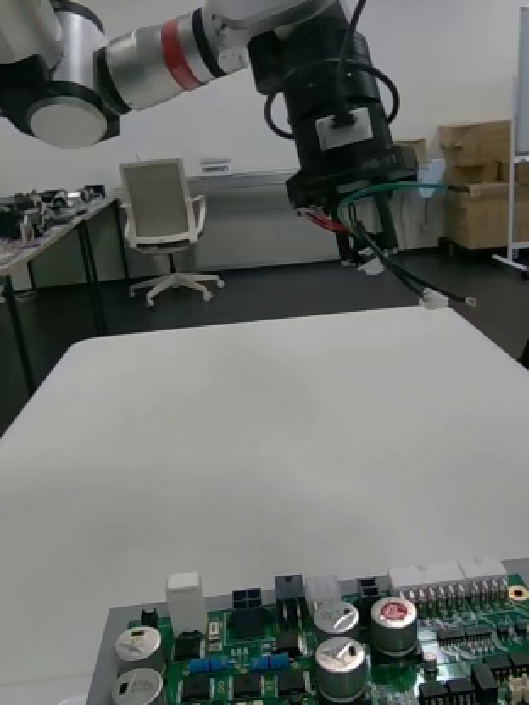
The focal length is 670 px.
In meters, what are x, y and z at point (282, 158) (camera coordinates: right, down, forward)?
(0.133, -1.397, 4.869)

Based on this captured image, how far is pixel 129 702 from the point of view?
0.725ft

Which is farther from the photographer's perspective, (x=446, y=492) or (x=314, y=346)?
(x=314, y=346)

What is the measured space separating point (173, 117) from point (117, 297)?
132.1cm

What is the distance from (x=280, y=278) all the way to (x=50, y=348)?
1.819m

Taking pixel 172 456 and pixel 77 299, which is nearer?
pixel 172 456

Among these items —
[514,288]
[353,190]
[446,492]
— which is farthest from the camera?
[514,288]

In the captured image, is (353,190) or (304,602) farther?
(353,190)

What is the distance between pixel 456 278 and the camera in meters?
4.641

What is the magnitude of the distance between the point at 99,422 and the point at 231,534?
353 millimetres

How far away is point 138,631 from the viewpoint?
0.253 m

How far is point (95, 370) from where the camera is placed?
1106 mm

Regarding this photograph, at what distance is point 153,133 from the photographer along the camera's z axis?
477.8 centimetres

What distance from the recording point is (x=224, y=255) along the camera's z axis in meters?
5.092

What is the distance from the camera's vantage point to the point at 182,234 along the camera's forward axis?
4483 mm

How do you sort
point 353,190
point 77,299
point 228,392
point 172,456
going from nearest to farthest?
1. point 353,190
2. point 172,456
3. point 228,392
4. point 77,299

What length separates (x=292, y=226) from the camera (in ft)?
16.669

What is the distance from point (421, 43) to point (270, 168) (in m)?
1.380

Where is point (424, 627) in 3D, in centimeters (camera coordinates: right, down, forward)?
(6.4, 11.0, 25.8)

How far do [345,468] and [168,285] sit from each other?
4191 mm

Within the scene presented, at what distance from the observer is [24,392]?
10.647ft

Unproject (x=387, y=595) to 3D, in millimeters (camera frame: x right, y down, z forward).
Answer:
(52, 103, 276)

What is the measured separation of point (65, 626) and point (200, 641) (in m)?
0.280
